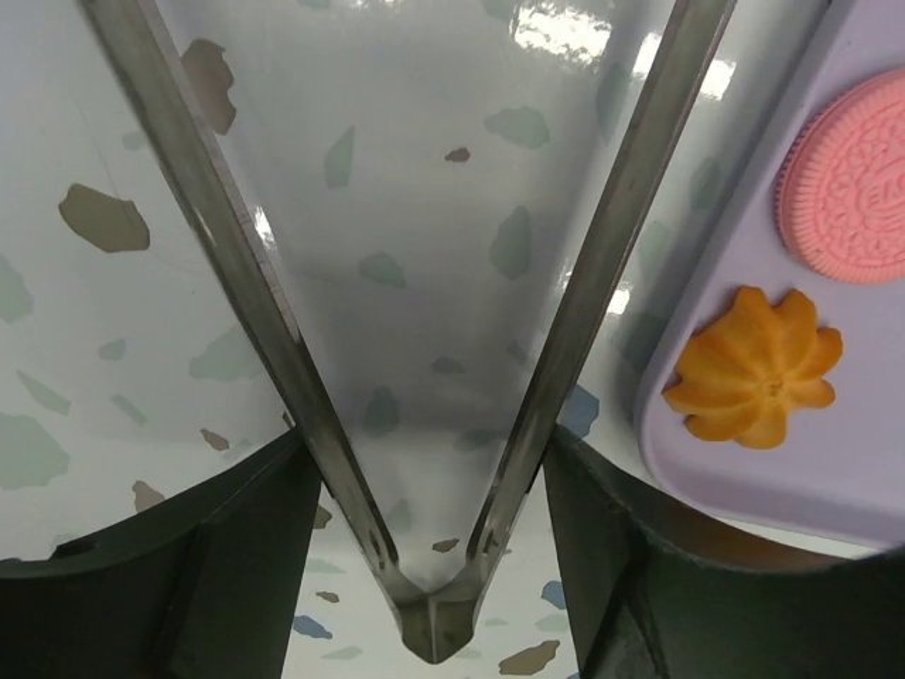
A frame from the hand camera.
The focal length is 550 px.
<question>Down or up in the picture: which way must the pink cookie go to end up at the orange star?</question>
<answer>Down.</answer>
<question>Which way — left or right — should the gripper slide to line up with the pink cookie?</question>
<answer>Right.</answer>
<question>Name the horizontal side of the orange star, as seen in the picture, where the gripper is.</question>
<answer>Left.</answer>
